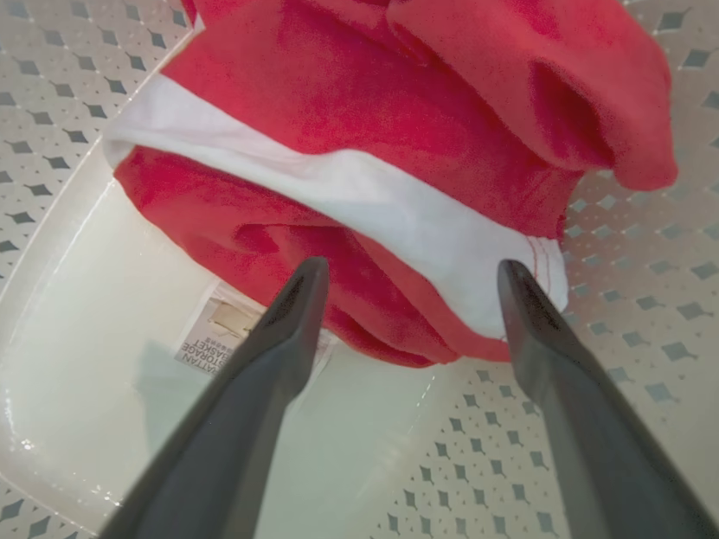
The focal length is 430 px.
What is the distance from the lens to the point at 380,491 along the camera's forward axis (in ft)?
0.690

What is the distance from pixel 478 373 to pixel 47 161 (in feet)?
0.611

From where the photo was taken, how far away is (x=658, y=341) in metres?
0.126

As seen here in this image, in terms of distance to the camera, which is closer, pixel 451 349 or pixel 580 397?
pixel 580 397

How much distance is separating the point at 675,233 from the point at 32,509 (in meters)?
0.259

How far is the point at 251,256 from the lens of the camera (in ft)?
0.522

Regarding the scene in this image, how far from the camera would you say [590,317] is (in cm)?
15.4

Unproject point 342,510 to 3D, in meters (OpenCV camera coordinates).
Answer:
(-0.008, 0.118, 0.212)

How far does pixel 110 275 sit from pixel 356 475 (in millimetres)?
144

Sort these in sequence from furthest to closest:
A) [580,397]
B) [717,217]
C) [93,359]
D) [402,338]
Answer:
1. [93,359]
2. [402,338]
3. [717,217]
4. [580,397]

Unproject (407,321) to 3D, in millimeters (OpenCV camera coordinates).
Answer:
(18, 19, 155)

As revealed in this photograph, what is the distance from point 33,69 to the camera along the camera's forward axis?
0.413 feet

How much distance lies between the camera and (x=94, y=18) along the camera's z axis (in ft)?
0.429

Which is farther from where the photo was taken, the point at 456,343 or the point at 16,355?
the point at 16,355

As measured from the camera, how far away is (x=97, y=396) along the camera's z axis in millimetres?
188

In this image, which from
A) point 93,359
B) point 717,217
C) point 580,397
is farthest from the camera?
point 93,359

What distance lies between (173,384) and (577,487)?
0.571ft

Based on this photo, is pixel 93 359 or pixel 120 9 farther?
pixel 93 359

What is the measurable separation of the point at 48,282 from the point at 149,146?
0.275ft

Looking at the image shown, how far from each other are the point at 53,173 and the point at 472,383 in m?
0.185

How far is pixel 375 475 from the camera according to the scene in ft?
0.699

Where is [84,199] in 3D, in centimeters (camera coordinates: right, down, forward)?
(-10.4, -2.7, 16.8)

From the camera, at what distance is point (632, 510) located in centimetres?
5.5
